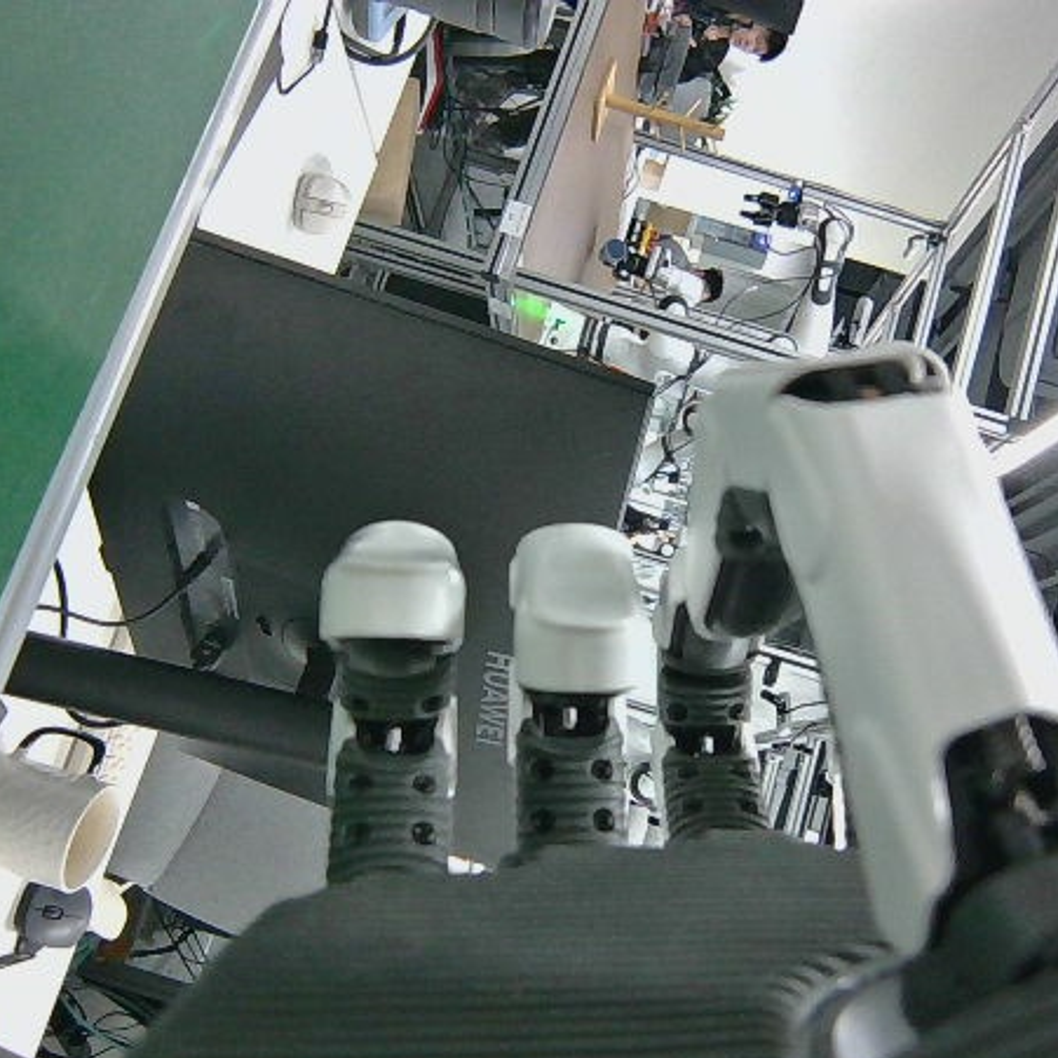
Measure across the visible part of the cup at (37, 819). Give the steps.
Physical size ~ 7.7 cm
Endpoints: (16, 873), (56, 771)
Apparent size = sqrt((56 - 16)**2 + (873 - 771)**2) = 110 px
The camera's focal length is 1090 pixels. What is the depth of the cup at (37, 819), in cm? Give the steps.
Depth = focal length * physical size / apparent size = 1090 * 7.7 / 110 = 76.3 cm
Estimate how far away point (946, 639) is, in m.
0.092
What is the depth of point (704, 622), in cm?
14.8
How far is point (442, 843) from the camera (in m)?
0.190
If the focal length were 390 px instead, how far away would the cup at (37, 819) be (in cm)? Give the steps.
Depth = focal length * physical size / apparent size = 390 * 7.7 / 110 = 27.3 cm
